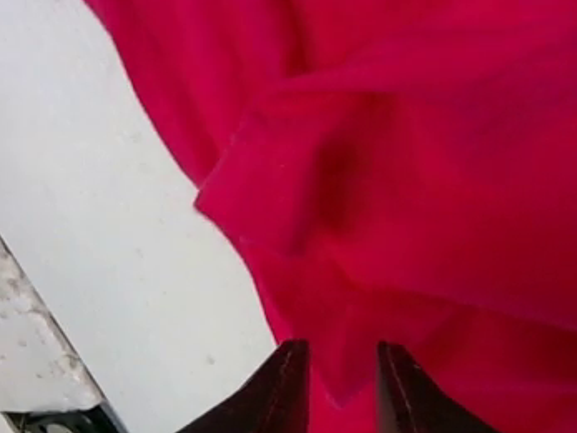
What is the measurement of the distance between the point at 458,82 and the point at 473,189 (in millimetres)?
25

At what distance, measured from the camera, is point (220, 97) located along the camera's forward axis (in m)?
0.197

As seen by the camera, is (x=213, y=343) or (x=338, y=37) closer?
(x=338, y=37)

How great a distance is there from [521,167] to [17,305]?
0.275 m

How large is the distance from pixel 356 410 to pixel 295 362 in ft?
0.261

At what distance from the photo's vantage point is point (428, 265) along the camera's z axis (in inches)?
6.33

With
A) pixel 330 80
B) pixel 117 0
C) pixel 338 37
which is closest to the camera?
pixel 330 80

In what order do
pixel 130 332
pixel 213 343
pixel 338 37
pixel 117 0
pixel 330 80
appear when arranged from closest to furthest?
pixel 330 80 → pixel 338 37 → pixel 117 0 → pixel 213 343 → pixel 130 332

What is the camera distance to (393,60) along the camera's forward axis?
0.145m

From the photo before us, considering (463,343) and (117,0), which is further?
(117,0)

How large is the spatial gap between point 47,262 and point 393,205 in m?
0.204

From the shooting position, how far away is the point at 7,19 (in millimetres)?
249

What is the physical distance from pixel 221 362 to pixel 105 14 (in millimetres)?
144

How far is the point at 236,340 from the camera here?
26.2 centimetres

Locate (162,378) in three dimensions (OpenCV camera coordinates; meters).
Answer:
(-0.058, 0.075, 0.304)

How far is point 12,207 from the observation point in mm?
304

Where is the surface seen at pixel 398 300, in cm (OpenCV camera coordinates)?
(2.9, 2.2, 17.2)

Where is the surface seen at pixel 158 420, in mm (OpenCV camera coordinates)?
(-64, 101, 323)

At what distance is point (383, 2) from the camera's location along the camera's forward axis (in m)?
0.160

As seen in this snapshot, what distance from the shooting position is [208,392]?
0.948 feet

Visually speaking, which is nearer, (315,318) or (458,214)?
(458,214)

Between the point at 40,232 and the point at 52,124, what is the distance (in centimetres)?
6.1

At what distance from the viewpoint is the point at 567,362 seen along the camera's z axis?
158 millimetres
